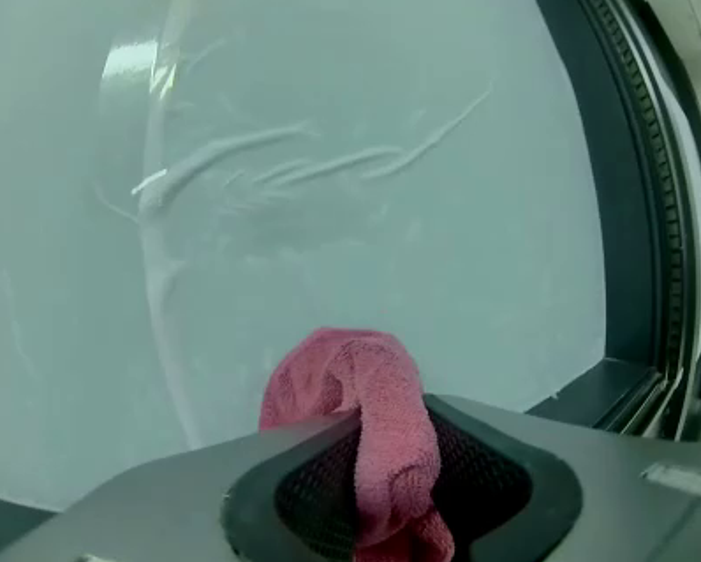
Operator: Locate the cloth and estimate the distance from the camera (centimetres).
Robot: x=374, y=427, 9.2 cm
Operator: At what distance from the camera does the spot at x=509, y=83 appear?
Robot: About 17.3 cm
